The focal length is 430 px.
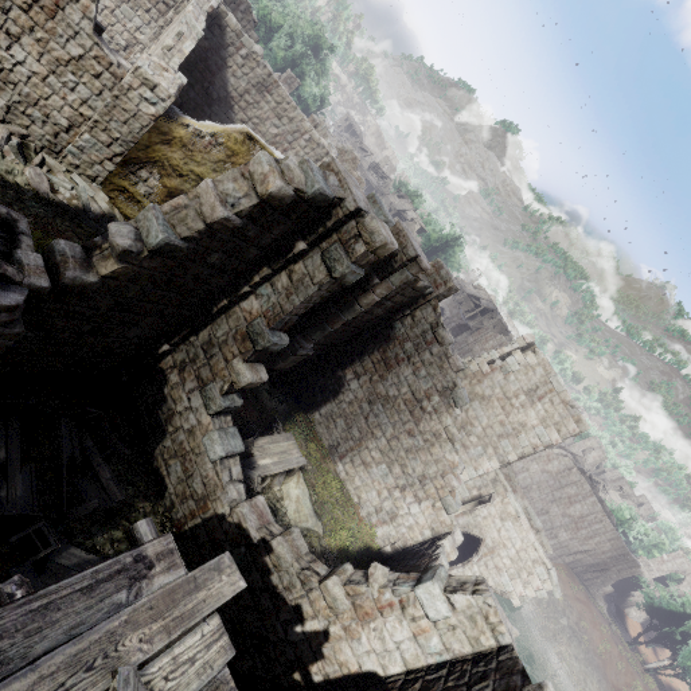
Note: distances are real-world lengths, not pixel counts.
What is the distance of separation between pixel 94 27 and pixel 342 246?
35.5ft

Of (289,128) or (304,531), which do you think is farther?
(289,128)

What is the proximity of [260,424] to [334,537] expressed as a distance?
4884 mm

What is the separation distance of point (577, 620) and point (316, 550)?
131ft

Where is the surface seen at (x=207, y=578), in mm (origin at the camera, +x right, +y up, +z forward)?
(-1241, -2103, 3766)

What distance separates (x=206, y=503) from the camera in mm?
10139

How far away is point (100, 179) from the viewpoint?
49.7 ft

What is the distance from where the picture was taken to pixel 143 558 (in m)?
3.40

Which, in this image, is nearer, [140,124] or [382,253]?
[382,253]

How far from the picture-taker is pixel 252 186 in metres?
7.66

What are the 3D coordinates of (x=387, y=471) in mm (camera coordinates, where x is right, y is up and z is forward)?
(1777, -5318, 17931)

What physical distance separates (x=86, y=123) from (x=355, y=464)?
51.8 ft

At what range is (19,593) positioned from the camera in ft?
8.68

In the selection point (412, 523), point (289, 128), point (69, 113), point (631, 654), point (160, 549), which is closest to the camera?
point (160, 549)

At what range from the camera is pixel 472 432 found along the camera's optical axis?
2122cm

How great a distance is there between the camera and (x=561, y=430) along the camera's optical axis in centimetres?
1950

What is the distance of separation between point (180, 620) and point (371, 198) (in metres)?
9.27

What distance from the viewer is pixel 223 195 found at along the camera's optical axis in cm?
762

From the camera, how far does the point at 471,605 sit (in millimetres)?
7687

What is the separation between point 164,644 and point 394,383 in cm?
1532

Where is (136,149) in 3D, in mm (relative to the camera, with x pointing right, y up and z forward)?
(-7076, 6586, 14727)

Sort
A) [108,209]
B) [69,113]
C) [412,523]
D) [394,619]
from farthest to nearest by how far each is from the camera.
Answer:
1. [412,523]
2. [108,209]
3. [69,113]
4. [394,619]

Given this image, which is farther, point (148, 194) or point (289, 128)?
point (289, 128)
